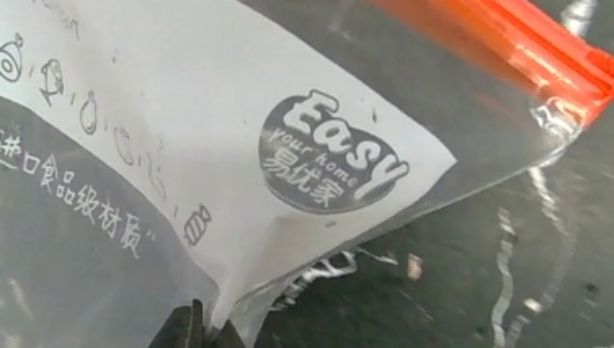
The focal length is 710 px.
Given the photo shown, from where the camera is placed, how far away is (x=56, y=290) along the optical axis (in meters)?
0.230

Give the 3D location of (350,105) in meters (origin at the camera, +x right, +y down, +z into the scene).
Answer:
(0.008, -0.014, 0.147)

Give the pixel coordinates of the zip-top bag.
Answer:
[25,162]

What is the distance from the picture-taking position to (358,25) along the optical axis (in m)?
0.149

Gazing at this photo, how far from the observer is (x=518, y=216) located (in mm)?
217

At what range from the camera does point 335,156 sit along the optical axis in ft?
0.491

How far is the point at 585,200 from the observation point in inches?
8.34

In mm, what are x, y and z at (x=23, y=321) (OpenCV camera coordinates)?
(-100, 52, 237)

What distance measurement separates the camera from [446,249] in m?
0.223

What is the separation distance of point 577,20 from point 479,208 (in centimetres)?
5.7

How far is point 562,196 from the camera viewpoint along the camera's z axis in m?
0.213

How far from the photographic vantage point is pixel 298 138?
0.149 metres
